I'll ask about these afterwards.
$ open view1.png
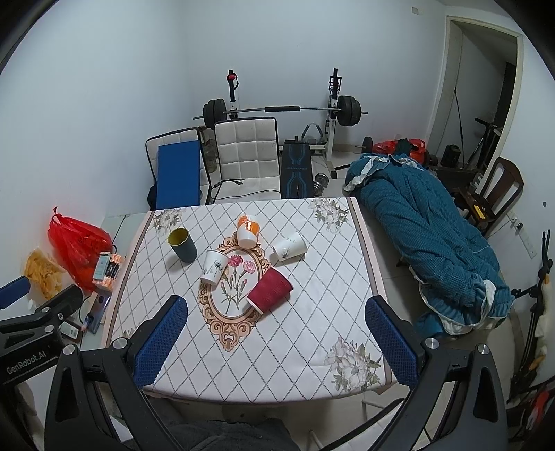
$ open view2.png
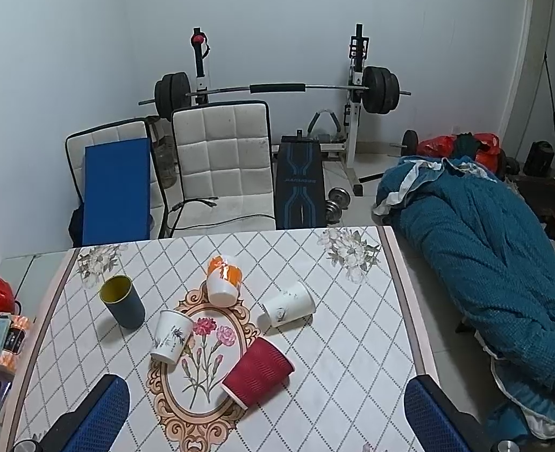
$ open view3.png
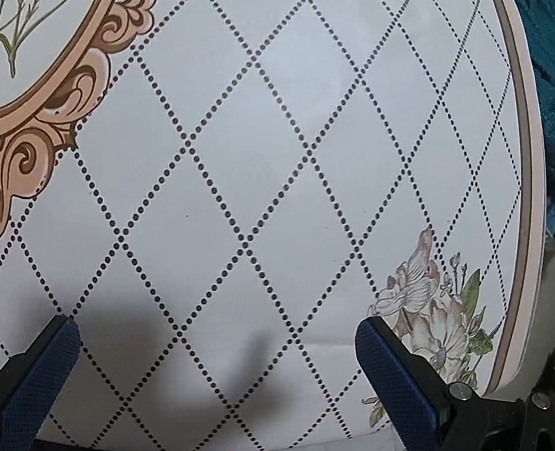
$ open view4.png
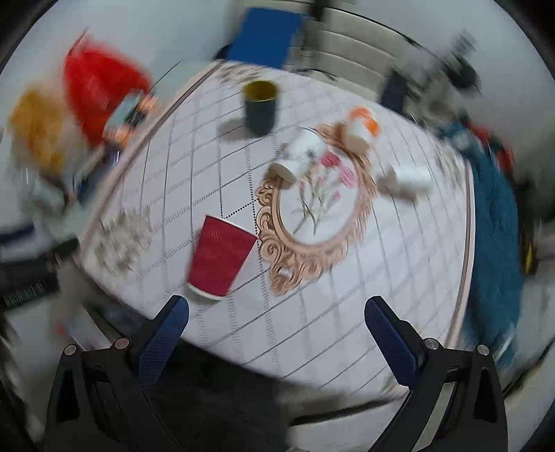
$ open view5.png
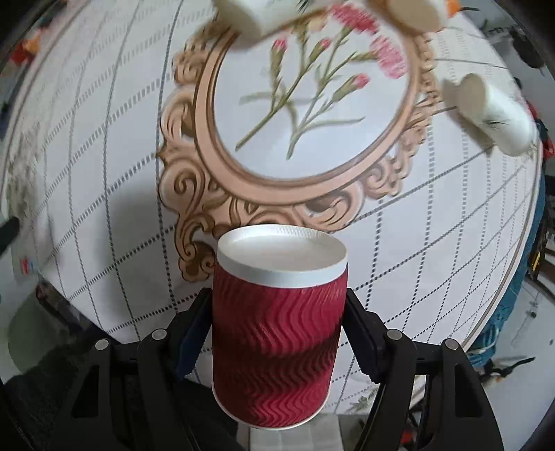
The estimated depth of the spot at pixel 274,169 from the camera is 12.6 cm.
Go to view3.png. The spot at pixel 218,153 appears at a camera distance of 17.6 cm.
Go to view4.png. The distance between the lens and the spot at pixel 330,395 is 90.2 cm.
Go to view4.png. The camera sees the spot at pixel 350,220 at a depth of 37.9 cm.
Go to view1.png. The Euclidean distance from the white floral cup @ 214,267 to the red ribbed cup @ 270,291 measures 17.8 cm.
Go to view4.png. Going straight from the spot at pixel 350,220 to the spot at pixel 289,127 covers 24.0 cm.
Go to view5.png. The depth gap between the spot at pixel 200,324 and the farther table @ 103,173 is 3.0 cm.
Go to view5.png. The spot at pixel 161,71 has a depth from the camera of 10.2 cm.
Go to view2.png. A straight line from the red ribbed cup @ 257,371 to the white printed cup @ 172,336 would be 17.3 cm long.
